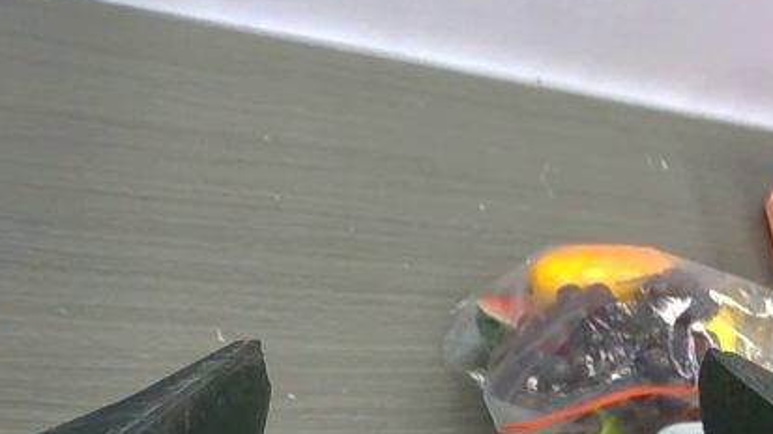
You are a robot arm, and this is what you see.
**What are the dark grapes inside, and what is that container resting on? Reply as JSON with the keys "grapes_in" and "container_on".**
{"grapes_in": "clear plastic bag", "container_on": "grey surface"}

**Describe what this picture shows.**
A clear plastic bag of what look like toy fruits, including dark grapes and a yellow-orange fruit, lies on a grey streaked surface, with dark gripper fingers at the bottom of the view.

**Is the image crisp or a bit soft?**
It is a bit soft and blurry, without much fine detail.

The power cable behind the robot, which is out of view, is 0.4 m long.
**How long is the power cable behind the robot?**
0.4 m

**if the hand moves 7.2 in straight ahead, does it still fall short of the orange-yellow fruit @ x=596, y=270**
Yep

